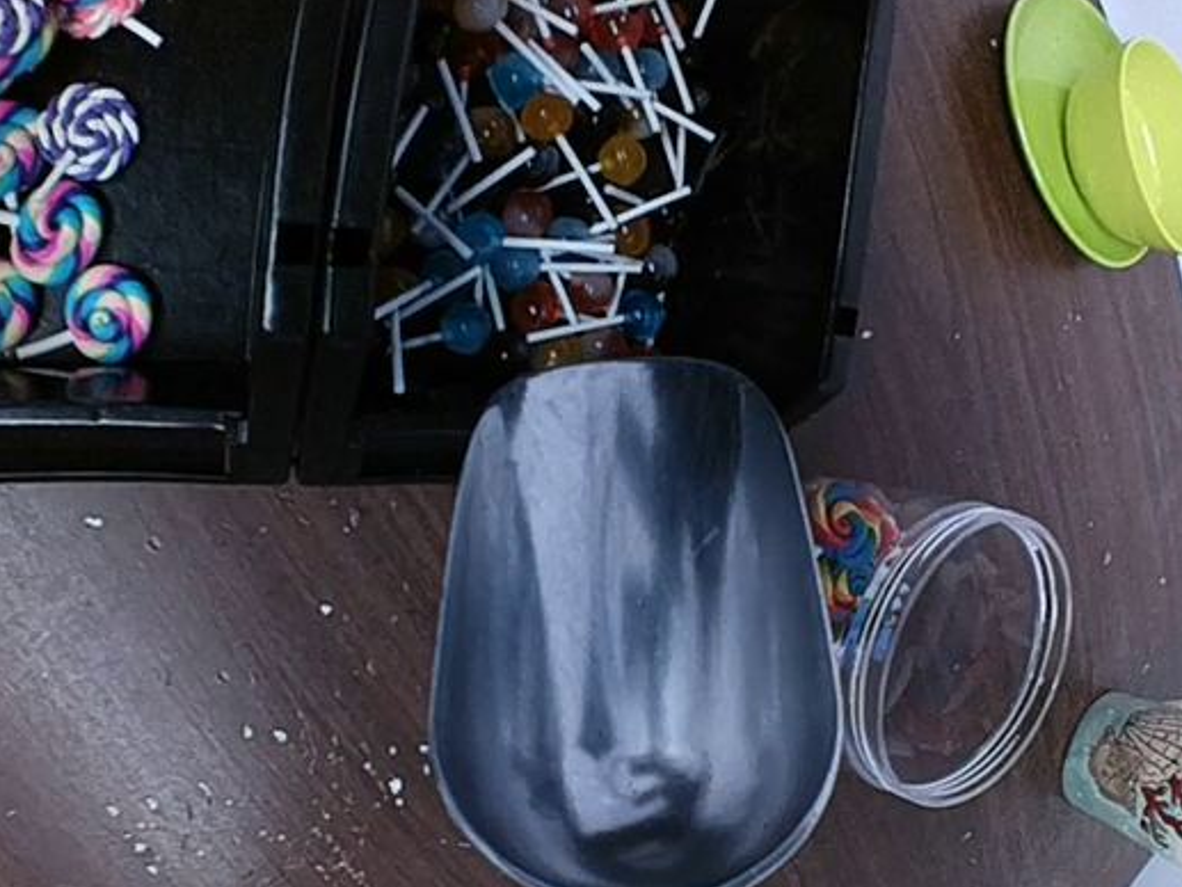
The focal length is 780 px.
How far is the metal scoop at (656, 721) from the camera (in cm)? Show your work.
Real size ≈ 5.7 cm
Edge pixels: (434, 736), (837, 710)
Size in the image = sqrt((837 - 434)^2 + (736 - 710)^2) = 404 px
Distance = focal length * real size / size in the image = 780 * 5.7 / 404 = 11.0 cm
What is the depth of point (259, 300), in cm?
12.0
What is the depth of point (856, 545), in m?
0.227
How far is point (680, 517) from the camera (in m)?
0.126
